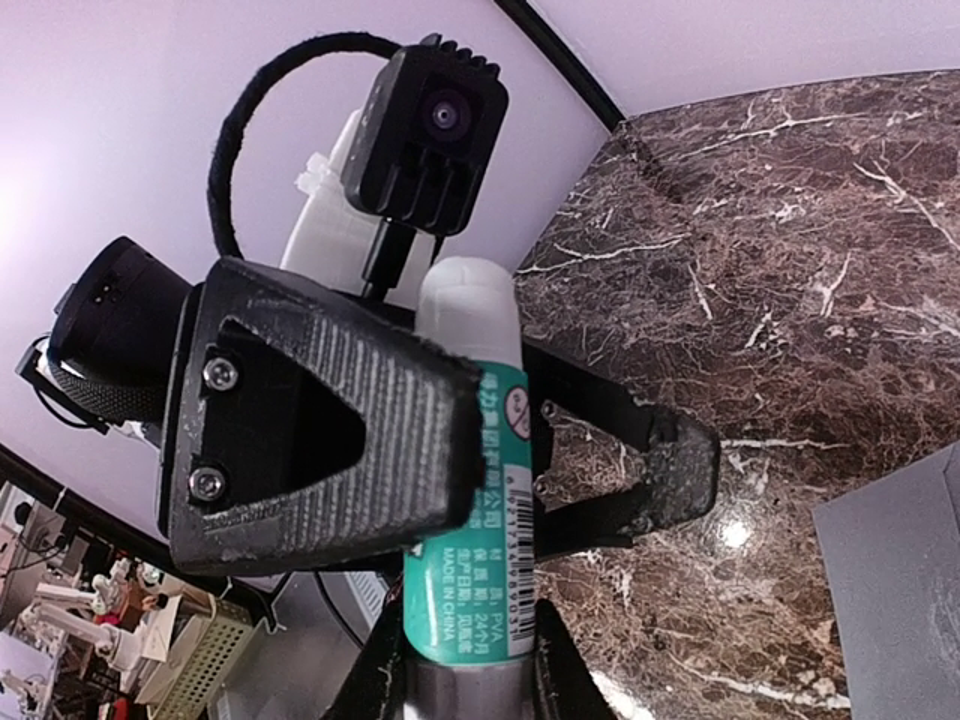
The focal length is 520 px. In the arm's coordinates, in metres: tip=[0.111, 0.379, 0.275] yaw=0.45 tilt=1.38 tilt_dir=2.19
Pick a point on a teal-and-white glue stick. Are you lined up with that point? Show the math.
Teal-and-white glue stick: pixel (468, 576)
Where the gripper would land if lowered straight down: (467, 621)
Gap right in the image ≈ 0.020 m
Gap up in the image ≈ -0.003 m
Image right, in the arm's axes = (cos(yaw), sin(yaw)) = (cos(0.45), sin(0.45)) = (0.900, 0.435)
Image up, in the arm's axes = (-sin(yaw), cos(yaw)) = (-0.435, 0.900)
Move = gap right × image right + gap up × image up = 0.020 × (0.900, 0.435) + (-0.003) × (-0.435, 0.900) = (0.019, 0.006) m
Target = tip + move = (0.111, 0.379) + (0.019, 0.006) = (0.130, 0.385) m
Length of the move = √(0.019² + 0.006²) = 0.01992 m
Lined up (within 0.02 m)? 0.01992 < 0.02, so yes
